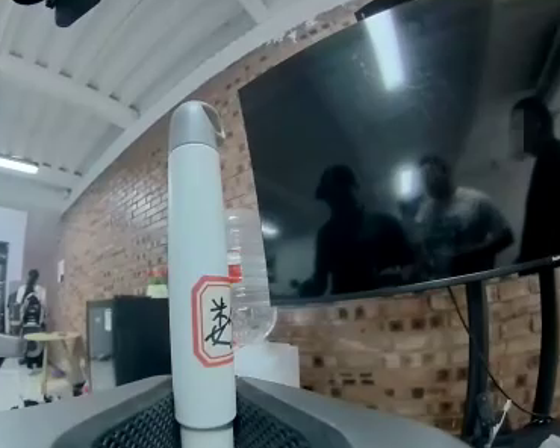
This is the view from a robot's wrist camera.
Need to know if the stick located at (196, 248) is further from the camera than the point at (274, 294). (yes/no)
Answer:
No
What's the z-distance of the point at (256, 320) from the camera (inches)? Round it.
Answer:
~26 inches
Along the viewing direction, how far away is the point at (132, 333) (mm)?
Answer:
~826 millimeters
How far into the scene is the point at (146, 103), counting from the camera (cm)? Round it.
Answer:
~201 centimeters
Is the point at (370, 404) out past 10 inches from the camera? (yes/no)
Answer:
Yes
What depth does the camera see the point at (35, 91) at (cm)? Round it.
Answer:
~117 centimeters
